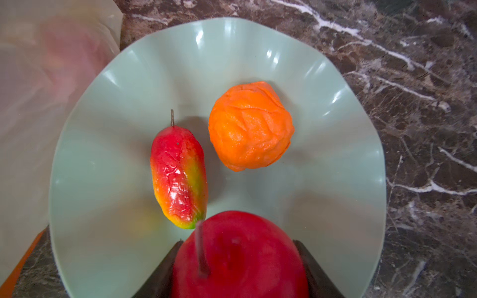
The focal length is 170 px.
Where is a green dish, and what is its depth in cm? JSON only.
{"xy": [103, 155], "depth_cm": 12.0}
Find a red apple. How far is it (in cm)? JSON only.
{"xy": [240, 247], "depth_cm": 6.9}
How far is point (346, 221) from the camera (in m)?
0.132
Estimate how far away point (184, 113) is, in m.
0.160
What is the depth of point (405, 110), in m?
0.212
